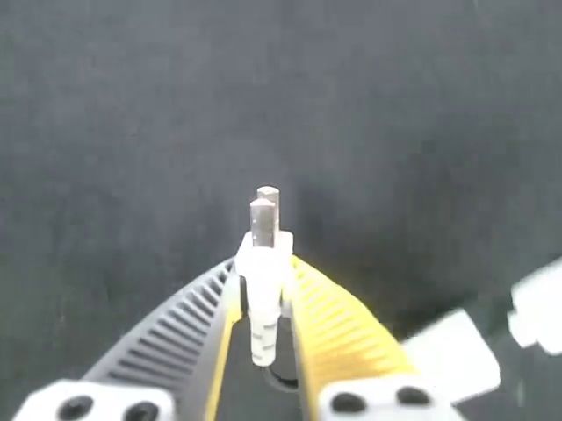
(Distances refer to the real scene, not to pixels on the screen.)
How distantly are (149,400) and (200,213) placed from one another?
103 mm

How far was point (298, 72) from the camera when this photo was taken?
0.147 m

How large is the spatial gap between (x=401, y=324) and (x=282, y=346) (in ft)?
0.191

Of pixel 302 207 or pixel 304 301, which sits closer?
pixel 304 301

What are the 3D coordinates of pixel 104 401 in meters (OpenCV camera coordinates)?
(-0.029, 0.034, 0.070)

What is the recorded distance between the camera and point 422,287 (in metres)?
0.183

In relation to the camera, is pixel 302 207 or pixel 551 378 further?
pixel 551 378

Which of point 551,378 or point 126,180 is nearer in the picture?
point 126,180

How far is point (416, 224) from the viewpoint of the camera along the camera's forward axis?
17.1cm

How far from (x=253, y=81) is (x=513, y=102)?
9.8 cm

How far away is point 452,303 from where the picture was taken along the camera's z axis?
186 mm

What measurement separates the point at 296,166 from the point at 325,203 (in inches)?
0.80

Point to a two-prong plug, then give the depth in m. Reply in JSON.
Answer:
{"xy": [262, 303], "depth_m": 0.122}

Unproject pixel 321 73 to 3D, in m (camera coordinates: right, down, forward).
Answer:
(0.018, -0.049, 0.147)

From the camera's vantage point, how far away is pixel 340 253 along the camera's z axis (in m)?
0.176

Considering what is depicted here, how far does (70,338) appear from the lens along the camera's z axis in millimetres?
193

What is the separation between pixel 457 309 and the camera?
0.612 feet

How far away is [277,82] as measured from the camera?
5.83 inches
